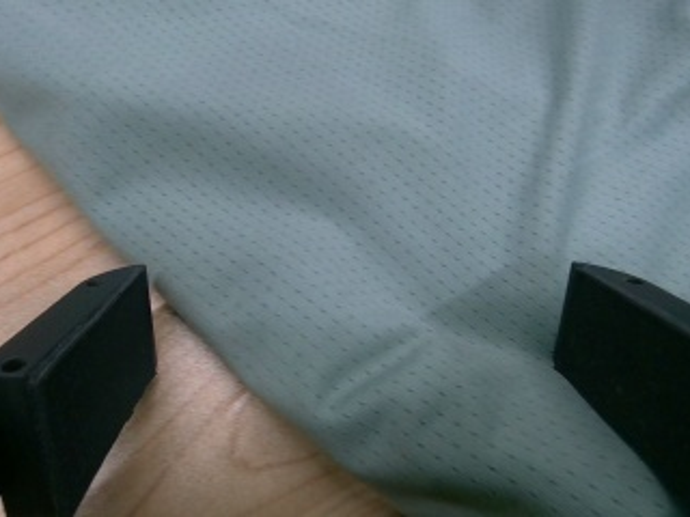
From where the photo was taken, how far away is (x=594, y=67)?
5.90 inches

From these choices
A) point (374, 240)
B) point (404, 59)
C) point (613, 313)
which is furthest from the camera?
point (404, 59)

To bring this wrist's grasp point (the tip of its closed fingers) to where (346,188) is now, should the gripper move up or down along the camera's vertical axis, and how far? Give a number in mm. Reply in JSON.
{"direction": "up", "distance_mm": 23}

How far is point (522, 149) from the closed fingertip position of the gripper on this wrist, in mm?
59

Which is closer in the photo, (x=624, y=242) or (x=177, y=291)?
(x=177, y=291)

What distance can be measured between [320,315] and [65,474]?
0.049 meters

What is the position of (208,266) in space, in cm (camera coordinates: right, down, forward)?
(-2.8, 0.2, 9.2)

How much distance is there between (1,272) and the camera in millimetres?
98

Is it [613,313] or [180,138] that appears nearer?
[613,313]

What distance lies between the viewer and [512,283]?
0.104 m

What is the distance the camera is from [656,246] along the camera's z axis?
11.9cm

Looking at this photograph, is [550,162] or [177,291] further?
[550,162]

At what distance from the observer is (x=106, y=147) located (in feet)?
0.332

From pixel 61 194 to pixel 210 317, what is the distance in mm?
53

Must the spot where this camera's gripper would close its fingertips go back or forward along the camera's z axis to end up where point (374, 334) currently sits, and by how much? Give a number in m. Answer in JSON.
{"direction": "back", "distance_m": 0.022}

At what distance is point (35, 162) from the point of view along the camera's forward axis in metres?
0.110

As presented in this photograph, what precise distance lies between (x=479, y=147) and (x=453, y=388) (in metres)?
0.064

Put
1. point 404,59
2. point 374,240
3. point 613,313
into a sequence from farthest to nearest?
1. point 404,59
2. point 374,240
3. point 613,313

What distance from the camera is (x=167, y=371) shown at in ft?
0.308

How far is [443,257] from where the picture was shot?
10.4 cm

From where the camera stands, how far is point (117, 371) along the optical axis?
2.83 inches

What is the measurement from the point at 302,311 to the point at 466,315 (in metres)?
0.035

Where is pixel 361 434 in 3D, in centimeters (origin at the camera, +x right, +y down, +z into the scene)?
(0.3, 3.2, 8.6)

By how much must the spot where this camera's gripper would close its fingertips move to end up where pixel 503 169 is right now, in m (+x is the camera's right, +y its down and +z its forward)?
(0.039, -0.030, 0.006)

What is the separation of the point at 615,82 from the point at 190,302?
0.479 feet

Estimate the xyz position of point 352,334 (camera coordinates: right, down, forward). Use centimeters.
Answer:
(0.1, 1.5, 9.1)

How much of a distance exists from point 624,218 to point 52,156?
0.143 m
